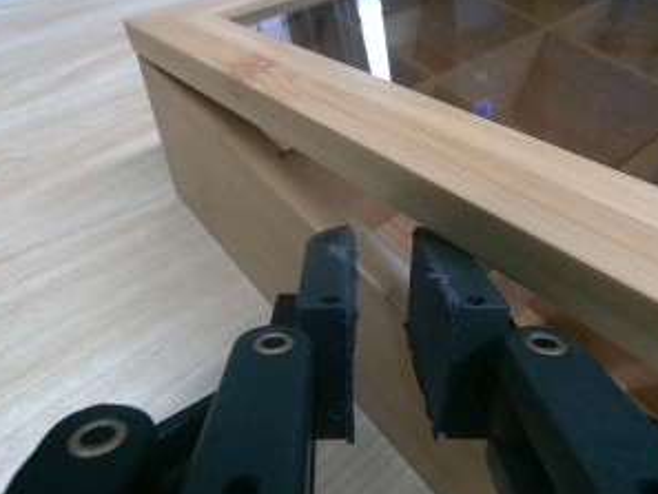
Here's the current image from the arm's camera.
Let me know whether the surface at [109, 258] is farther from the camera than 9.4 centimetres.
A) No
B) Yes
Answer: B)
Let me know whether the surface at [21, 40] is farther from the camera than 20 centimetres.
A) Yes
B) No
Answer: A)
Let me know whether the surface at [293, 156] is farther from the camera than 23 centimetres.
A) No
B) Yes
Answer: A)
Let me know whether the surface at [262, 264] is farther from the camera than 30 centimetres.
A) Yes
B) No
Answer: B)
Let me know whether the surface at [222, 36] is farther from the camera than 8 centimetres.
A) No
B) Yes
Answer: B)
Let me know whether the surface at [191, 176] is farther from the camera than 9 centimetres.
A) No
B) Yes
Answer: B)
